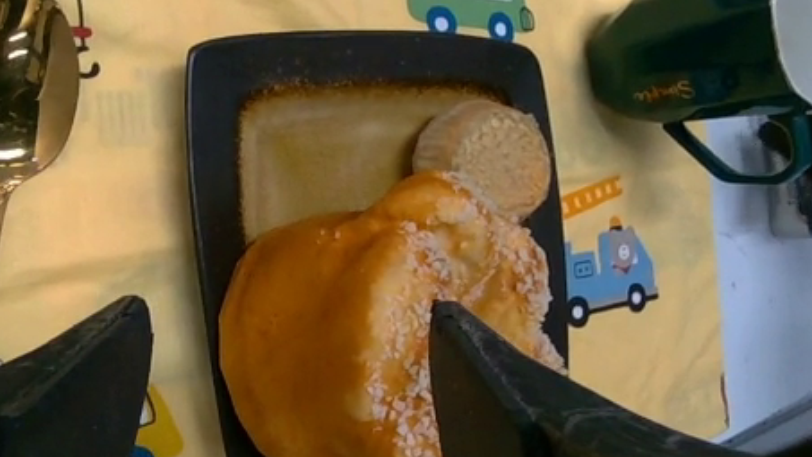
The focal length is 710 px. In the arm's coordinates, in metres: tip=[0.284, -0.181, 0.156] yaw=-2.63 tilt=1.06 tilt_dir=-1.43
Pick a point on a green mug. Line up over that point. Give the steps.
Green mug: pixel (753, 33)
Spot straight below the gripper: (101, 299)
Offset right in the picture ≈ 0.265 m
Offset up in the picture ≈ 0.121 m
Picture right, in the arm's axes = (cos(yaw), sin(yaw)) = (cos(-2.63), sin(-2.63)) = (-0.872, -0.490)
Picture up, in the arm's axes = (-sin(yaw), cos(yaw)) = (0.490, -0.872)
Move = offset right * picture right + offset up * picture up = 0.265 * (-0.872, -0.490) + 0.121 * (0.490, -0.872) = (-0.172, -0.235) m
Goal = tip + move = (0.284, -0.181) + (-0.172, -0.235) = (0.112, -0.416) m
Distance to move = sqrt((-0.172)^2 + (-0.235)^2) = 0.291 m
Already lined up (within 0.02 m)? 0.291 >= 0.02, so no
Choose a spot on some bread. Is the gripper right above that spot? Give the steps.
Bread: pixel (323, 323)
Spot straight below the gripper: (101, 299)
Offset right in the picture ≈ 0.048 m
Offset up in the picture ≈ -0.006 m
Picture right, in the arm's axes = (cos(yaw), sin(yaw)) = (cos(-2.63), sin(-2.63)) = (-0.872, -0.490)
Picture up, in the arm's axes = (-sin(yaw), cos(yaw)) = (0.490, -0.872)
Move = offset right * picture right + offset up * picture up = 0.048 * (-0.872, -0.490) + (-0.006) * (0.490, -0.872) = (-0.045, -0.018) m
Goal = tip + move = (0.284, -0.181) + (-0.045, -0.018) = (0.239, -0.199) m
Distance to move = sqrt((-0.045)^2 + (-0.018)^2) = 0.048 m
Lined up (within 0.02 m)? 0.048 >= 0.02, so no
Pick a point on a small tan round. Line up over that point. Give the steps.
Small tan round: pixel (488, 140)
Spot straight below the gripper: (101, 299)
Offset right in the picture ≈ 0.157 m
Offset up in the picture ≈ 0.069 m
Picture right, in the arm's axes = (cos(yaw), sin(yaw)) = (cos(-2.63), sin(-2.63)) = (-0.872, -0.490)
Picture up, in the arm's axes = (-sin(yaw), cos(yaw)) = (0.490, -0.872)
Move = offset right * picture right + offset up * picture up = 0.157 * (-0.872, -0.490) + 0.069 * (0.490, -0.872) = (-0.103, -0.137) m
Goal = tip + move = (0.284, -0.181) + (-0.103, -0.137) = (0.181, -0.318) m
Distance to move = sqrt((-0.103)^2 + (-0.137)^2) = 0.171 m
Already lined up (within 0.02 m)? 0.171 >= 0.02, so no
